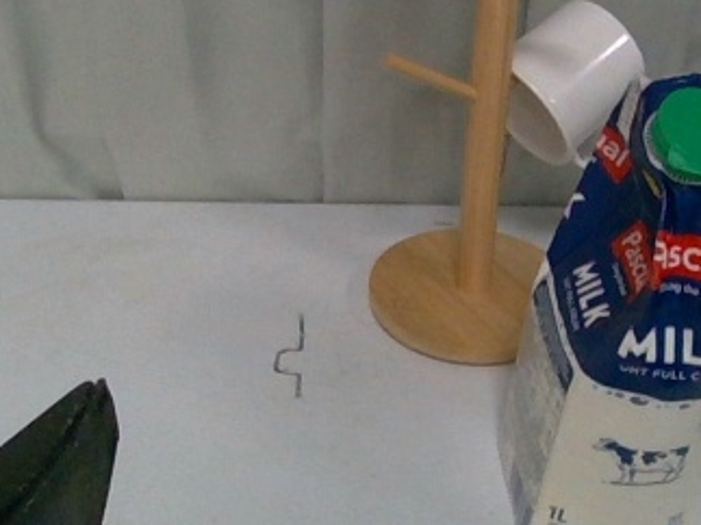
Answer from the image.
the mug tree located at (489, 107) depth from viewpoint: 17 in
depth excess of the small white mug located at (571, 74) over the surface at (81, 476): 14 in
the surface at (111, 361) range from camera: 19 in
